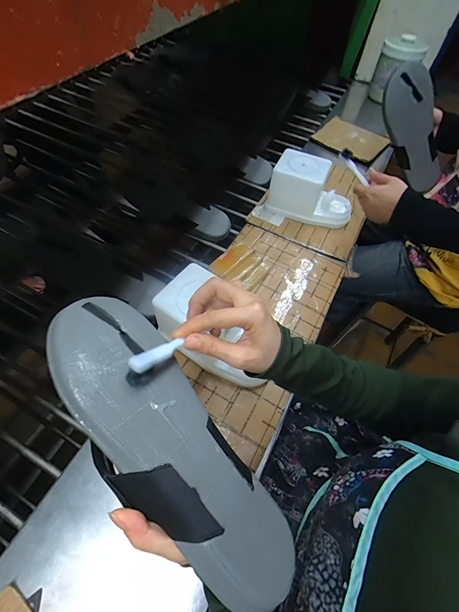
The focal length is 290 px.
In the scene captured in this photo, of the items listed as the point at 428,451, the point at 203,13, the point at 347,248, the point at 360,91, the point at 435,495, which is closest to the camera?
the point at 435,495

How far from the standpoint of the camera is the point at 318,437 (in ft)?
1.59

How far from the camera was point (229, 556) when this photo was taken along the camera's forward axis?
19.6 centimetres

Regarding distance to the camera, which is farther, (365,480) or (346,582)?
(365,480)

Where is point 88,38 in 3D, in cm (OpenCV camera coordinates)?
(-9.9, -18.7, 20.4)

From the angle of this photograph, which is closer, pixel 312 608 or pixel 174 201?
pixel 312 608

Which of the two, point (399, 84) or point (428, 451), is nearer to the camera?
point (428, 451)

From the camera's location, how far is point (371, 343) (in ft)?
4.68

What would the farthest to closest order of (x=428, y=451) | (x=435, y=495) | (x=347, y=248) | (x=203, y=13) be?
(x=347, y=248), (x=203, y=13), (x=428, y=451), (x=435, y=495)

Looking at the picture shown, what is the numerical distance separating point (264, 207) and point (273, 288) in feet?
0.81

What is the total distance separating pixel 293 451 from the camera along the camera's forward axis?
0.47 meters

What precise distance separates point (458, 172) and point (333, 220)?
30.2 cm

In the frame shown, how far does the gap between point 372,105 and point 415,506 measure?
1376 mm

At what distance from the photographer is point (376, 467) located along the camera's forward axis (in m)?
0.24

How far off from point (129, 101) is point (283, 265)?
1.09 m

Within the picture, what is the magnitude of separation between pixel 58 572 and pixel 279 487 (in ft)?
0.95

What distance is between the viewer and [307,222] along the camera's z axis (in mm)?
685

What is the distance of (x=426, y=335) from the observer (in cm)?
90.5

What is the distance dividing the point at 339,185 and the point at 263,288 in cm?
43.9

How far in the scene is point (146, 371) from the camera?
0.23m

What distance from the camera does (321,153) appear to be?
35.66 inches

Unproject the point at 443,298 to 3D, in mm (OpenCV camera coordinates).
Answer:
(525, -18, 716)

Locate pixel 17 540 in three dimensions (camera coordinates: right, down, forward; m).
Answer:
(-0.253, 0.280, 0.348)
